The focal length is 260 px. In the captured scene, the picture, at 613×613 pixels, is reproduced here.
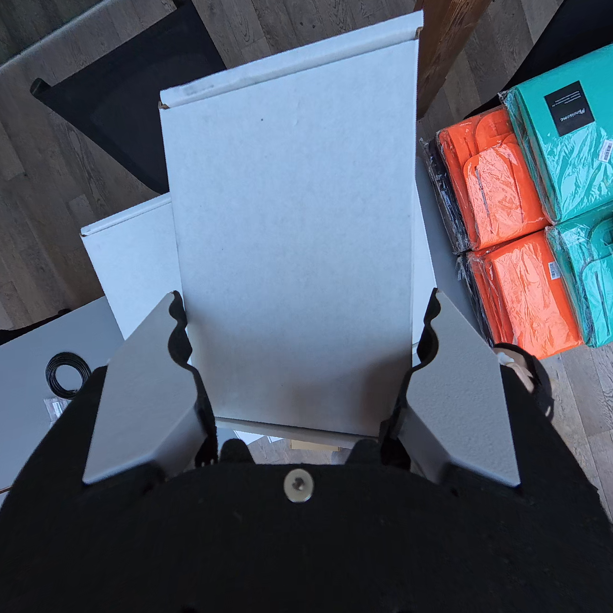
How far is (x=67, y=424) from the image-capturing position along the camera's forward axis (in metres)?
0.066

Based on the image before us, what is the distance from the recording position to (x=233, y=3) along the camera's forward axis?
1505mm

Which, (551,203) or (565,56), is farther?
(565,56)

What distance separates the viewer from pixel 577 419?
1.666 metres

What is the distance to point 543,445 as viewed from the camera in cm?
6.0

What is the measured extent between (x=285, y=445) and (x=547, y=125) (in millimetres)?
2081

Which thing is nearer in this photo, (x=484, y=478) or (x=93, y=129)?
(x=484, y=478)

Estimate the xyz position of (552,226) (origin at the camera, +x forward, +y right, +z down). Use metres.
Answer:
(0.682, 0.653, -0.213)

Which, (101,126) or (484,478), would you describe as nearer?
(484,478)

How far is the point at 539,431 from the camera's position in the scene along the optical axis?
63mm

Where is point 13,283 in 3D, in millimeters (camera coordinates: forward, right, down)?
(1865, -2124, -170)

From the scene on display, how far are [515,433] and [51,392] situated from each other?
1551 mm

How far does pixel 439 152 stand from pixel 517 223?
0.982 feet

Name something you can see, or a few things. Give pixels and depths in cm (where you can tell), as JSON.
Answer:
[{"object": "black cable coil", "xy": [66, 374]}, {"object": "large white cardboard box", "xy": [291, 232], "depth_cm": 11.2}, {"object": "grey table", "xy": [33, 365], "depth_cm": 107.3}, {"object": "black chair", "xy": [132, 99], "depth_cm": 70.6}]

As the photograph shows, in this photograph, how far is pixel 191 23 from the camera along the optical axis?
59.4 cm

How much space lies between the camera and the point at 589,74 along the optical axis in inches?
24.48

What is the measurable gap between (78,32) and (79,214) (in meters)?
1.096

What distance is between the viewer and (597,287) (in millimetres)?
679
